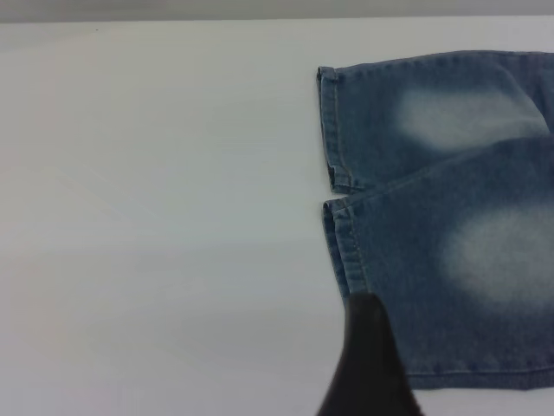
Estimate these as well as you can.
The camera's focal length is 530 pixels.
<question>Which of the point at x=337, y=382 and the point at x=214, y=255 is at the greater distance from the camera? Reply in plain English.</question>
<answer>I'd go with the point at x=214, y=255.</answer>
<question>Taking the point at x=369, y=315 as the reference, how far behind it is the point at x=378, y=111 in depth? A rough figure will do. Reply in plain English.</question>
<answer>The point at x=378, y=111 sits 49 cm further back.</answer>
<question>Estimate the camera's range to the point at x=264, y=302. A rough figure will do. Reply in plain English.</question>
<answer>Its depth is about 47 cm.</answer>
